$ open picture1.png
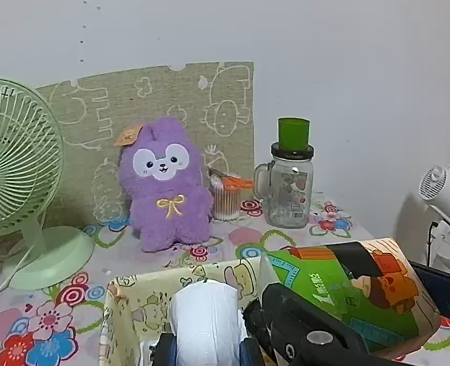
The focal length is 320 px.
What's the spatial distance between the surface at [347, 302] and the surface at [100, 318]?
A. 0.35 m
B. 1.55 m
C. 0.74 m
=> A
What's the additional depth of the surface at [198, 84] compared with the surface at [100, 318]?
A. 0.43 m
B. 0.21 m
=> B
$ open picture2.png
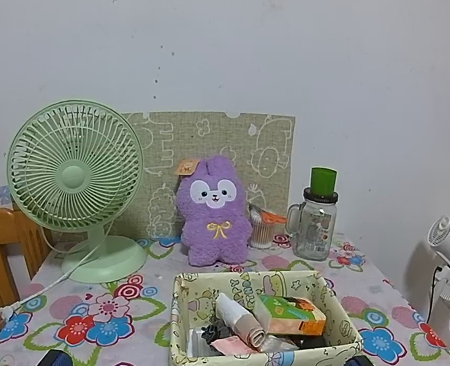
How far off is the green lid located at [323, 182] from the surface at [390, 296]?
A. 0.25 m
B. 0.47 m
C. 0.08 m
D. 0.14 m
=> A
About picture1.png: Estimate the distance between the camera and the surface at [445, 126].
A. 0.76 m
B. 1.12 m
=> A
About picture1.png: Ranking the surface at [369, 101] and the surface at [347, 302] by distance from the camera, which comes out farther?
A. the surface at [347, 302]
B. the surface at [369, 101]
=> B
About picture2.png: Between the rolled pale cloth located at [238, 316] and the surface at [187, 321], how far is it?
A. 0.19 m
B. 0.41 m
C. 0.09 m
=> C
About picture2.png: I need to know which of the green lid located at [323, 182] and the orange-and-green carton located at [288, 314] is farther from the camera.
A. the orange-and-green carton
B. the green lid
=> B
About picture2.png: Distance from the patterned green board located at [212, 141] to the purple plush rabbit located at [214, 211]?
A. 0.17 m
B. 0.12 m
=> A
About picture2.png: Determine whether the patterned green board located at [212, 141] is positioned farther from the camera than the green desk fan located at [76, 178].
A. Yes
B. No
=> A
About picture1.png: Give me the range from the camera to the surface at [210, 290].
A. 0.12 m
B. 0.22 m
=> A
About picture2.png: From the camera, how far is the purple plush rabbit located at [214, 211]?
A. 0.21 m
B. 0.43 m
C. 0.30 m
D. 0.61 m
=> D
